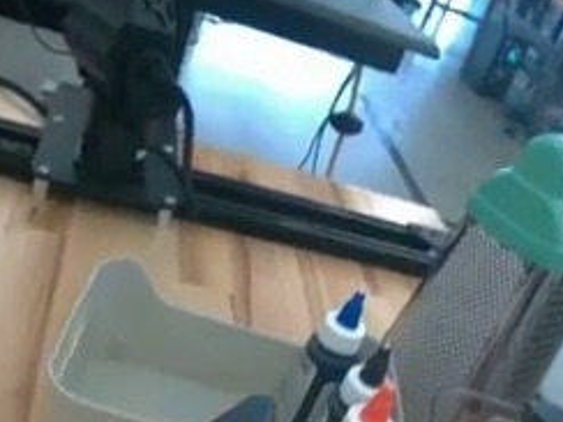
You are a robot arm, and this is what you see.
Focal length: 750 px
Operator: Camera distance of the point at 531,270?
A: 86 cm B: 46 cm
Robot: B: 46 cm
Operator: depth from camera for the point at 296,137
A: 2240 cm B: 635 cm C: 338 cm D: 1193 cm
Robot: C: 338 cm
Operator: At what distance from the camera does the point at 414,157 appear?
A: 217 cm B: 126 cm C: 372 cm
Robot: C: 372 cm
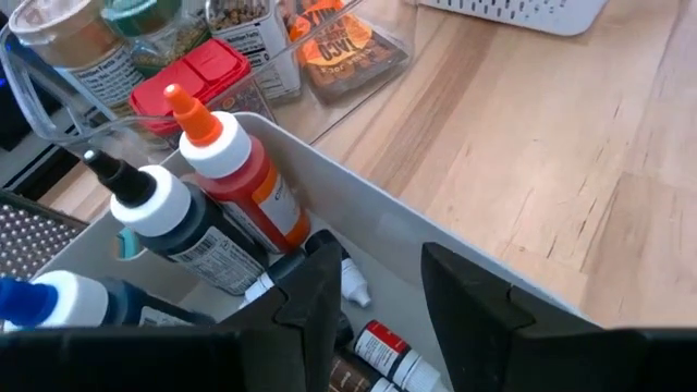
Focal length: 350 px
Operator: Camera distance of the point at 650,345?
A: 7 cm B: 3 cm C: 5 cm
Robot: B: 3 cm
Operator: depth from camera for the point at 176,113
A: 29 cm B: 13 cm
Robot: B: 13 cm
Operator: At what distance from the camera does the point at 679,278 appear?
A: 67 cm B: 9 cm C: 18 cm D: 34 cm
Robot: C: 18 cm
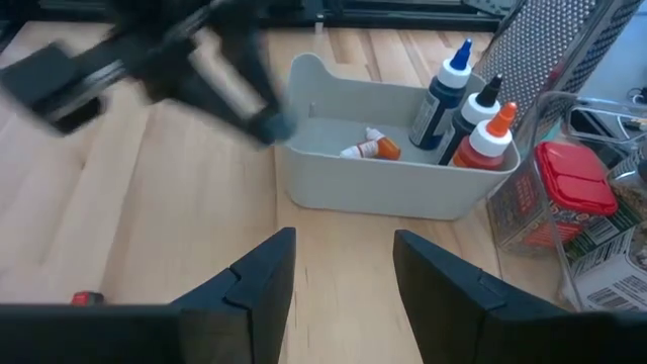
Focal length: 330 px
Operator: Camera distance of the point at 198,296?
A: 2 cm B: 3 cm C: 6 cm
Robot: C: 6 cm
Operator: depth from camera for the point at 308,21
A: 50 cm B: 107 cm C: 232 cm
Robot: A: 50 cm
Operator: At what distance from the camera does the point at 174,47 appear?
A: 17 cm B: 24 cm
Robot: A: 17 cm
